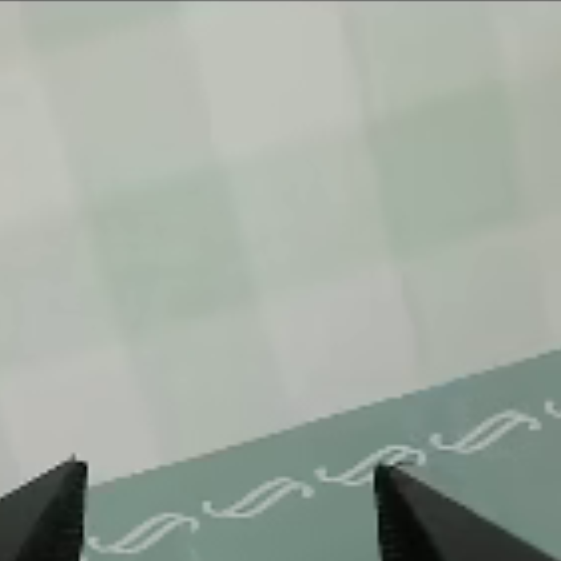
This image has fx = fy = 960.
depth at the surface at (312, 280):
26.0 cm.
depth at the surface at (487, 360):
27.1 cm.
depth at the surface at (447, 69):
25.4 cm.
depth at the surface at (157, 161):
24.9 cm.
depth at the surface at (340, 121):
25.3 cm.
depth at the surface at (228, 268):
25.7 cm.
